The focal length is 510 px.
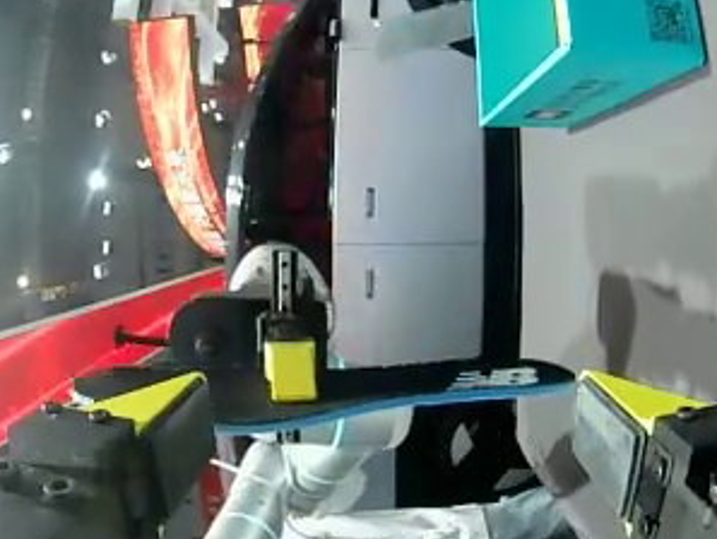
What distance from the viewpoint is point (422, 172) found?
2628mm

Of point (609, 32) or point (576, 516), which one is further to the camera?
point (576, 516)

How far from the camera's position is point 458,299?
106.13 inches

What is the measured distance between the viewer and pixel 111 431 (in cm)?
8.0

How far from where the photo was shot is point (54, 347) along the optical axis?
217.14 inches

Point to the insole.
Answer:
[407,381]

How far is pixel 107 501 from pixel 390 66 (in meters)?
2.742

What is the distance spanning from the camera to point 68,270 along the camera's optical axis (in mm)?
5975

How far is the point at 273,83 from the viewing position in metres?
2.628

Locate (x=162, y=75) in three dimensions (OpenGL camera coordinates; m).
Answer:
(-2.847, 2.678, -6.533)

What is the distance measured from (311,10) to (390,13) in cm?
44.7

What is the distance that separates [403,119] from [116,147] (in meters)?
5.574

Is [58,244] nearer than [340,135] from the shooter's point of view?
No

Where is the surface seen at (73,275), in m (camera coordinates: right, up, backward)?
(-3.806, -0.186, -6.078)

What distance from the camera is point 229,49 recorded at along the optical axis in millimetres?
6804

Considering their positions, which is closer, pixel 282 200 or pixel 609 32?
pixel 609 32

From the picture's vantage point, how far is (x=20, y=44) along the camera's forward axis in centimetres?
472.9

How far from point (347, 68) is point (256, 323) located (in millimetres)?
2476
